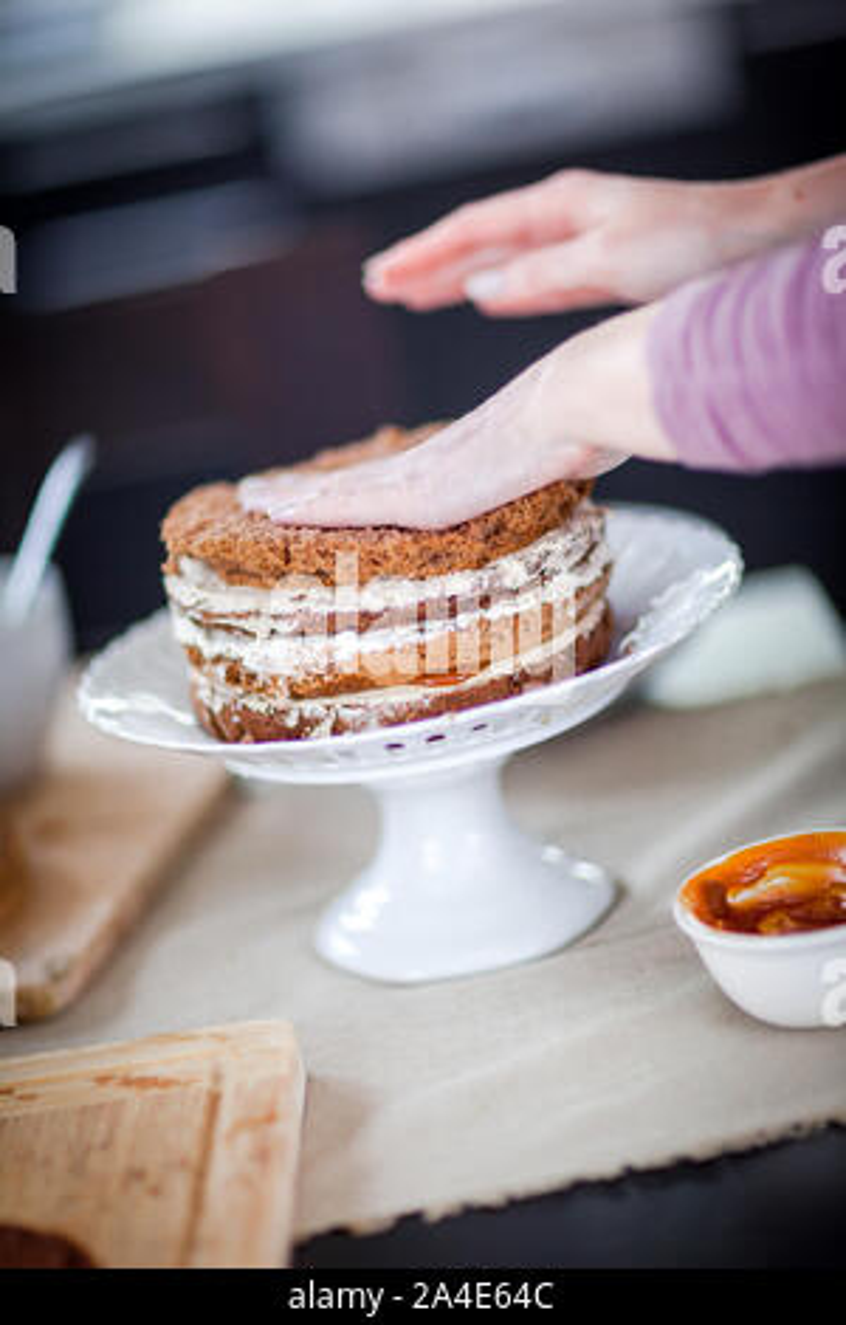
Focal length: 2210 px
The cake stand pedestal base is roughly 5.1 inches across.
The camera depth at the cake stand pedestal base is 40.7 inches.
